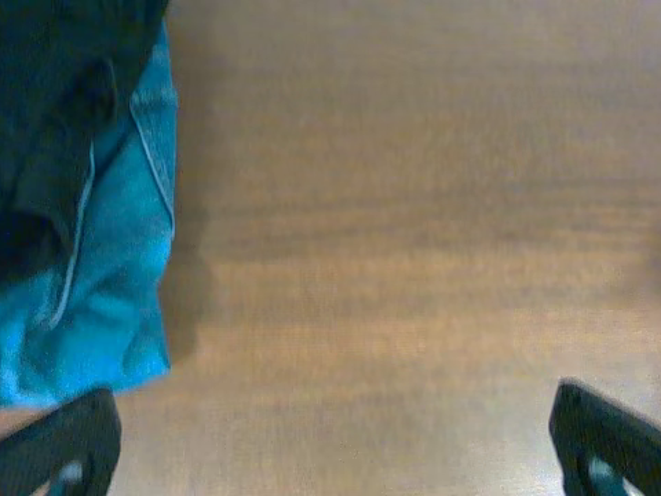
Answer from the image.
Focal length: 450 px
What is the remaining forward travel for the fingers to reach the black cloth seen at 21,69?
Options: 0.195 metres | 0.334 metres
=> 0.195 metres
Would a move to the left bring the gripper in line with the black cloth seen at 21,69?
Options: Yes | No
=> Yes
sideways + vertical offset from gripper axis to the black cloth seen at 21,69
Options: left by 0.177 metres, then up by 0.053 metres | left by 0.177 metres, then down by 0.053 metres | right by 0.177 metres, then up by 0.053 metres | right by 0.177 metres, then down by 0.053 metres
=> left by 0.177 metres, then up by 0.053 metres
